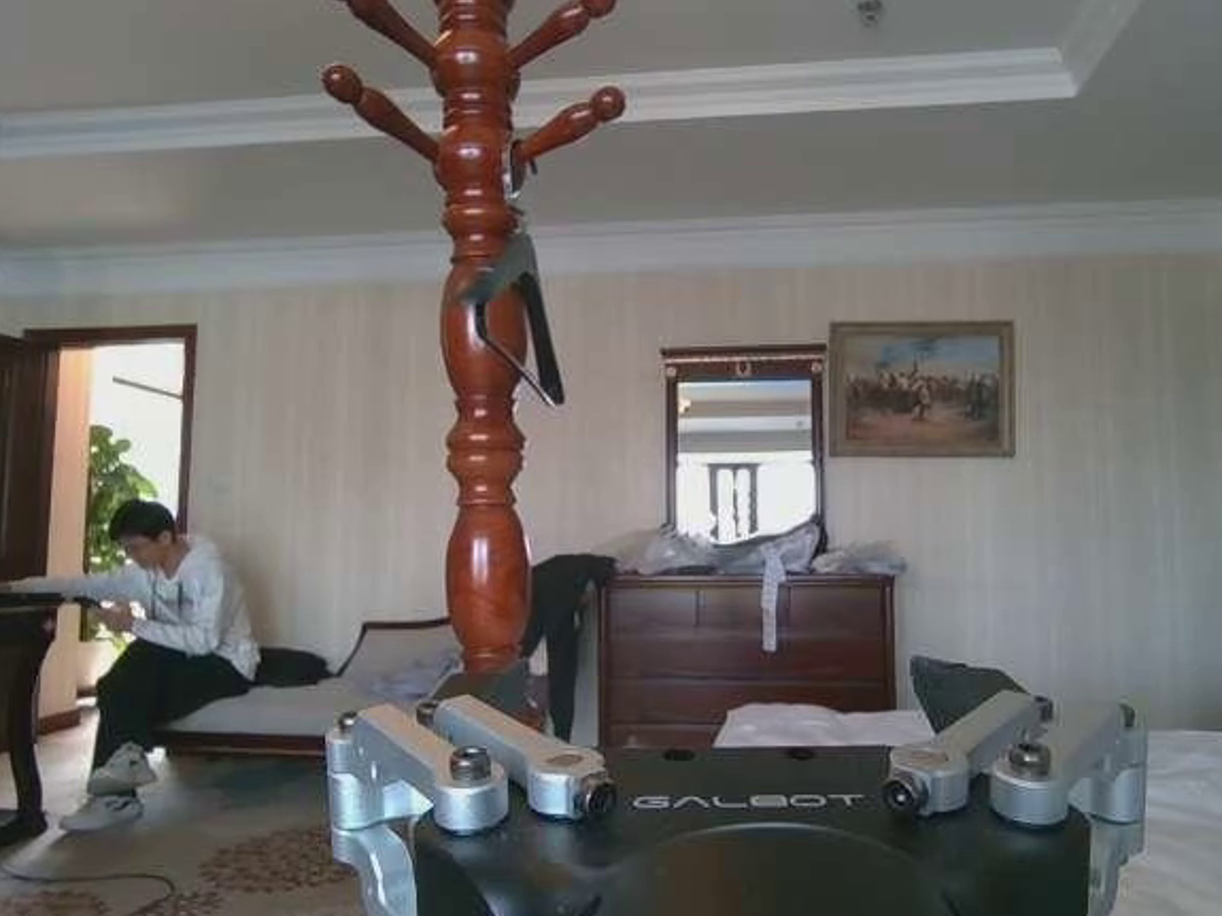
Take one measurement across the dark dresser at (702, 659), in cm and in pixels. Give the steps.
True span: about 115.4 cm
Edge pixels: (599, 661), (892, 658)
Span in pixels = sqrt((892 - 599)^2 + (661 - 658)^2) = 293 px
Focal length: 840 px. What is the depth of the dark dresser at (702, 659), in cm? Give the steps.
Distance = focal length * true span / span in pixels = 840 * 115.4 / 293 = 330.8 cm
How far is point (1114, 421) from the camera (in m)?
3.678
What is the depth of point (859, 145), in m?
3.188
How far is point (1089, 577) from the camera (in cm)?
363.5
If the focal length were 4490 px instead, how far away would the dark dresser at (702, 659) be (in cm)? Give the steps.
Distance = focal length * true span / span in pixels = 4490 * 115.4 / 293 = 1768.4 cm
